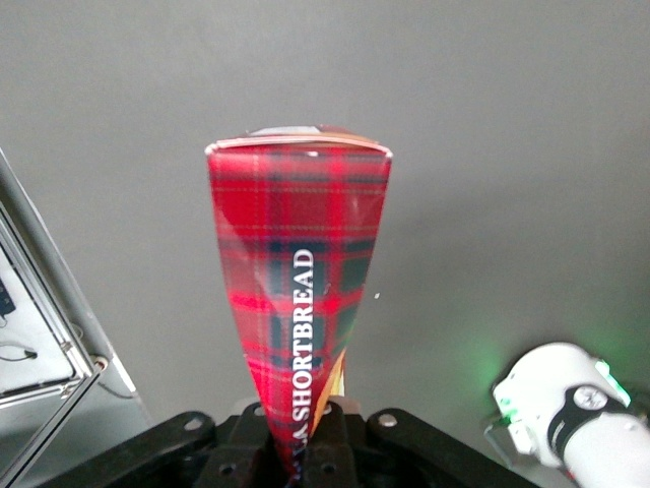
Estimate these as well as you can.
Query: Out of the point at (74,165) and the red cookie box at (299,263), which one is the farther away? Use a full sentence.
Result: Between the point at (74,165) and the red cookie box at (299,263), the object deeper in the scene is the point at (74,165).
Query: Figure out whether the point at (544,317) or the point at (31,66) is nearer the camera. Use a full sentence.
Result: Of the point at (31,66) and the point at (544,317), the camera is closer to the point at (31,66).
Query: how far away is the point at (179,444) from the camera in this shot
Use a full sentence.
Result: The point at (179,444) is at a depth of 10.0 cm.
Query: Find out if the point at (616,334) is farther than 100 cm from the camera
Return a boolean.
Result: False
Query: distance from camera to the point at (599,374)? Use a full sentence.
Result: In camera coordinates, the point at (599,374) has a depth of 60.1 cm.
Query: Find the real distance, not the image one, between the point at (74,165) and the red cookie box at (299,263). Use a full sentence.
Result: In the real scene, the point at (74,165) and the red cookie box at (299,263) are separated by 55.8 cm, point to point.
